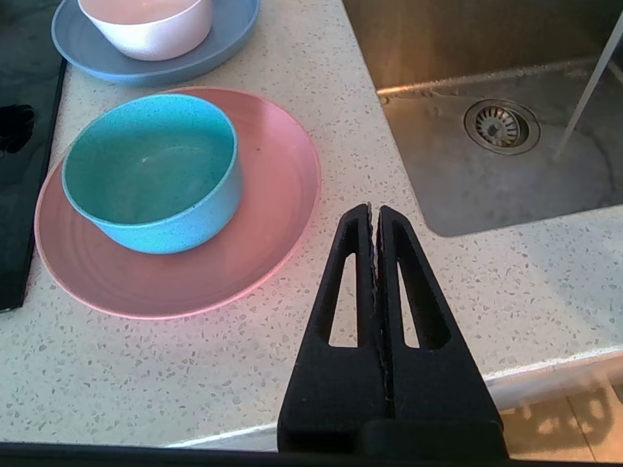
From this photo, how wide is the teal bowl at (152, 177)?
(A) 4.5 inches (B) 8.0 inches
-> A
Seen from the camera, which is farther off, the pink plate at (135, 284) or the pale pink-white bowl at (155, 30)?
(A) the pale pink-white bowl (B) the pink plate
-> A
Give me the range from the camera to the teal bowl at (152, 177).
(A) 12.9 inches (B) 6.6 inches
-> A
